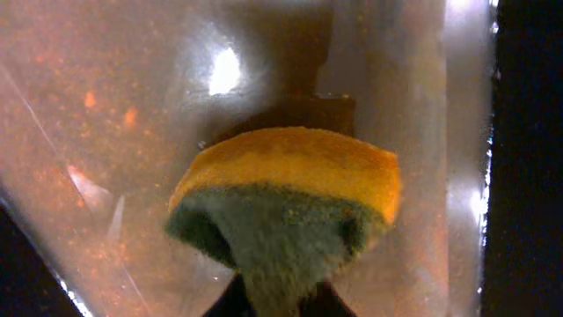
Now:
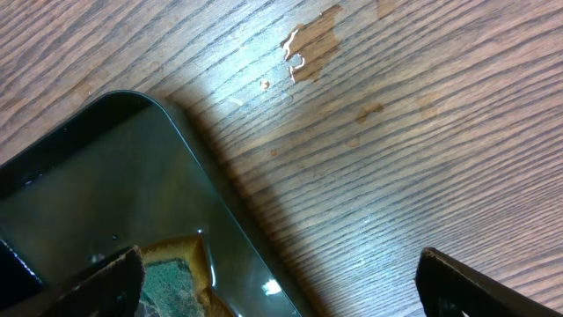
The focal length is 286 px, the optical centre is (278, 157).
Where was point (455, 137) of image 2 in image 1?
out of view
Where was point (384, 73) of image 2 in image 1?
out of view
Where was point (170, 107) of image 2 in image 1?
out of view
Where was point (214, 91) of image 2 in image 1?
out of view
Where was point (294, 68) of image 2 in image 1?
out of view
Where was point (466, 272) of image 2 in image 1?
on the gripper
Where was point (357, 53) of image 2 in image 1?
out of view
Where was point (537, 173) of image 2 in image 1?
out of view
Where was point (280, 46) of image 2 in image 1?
out of view
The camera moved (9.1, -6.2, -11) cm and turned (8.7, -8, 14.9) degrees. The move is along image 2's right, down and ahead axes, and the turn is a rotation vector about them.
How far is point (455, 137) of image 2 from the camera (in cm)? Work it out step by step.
Match in image 1: out of view, so can't triangulate
Depth by eye ≈ 17.6 cm
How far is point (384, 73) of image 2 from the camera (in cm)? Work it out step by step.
Match in image 1: out of view, so can't triangulate
Depth by eye ≈ 16.8 cm
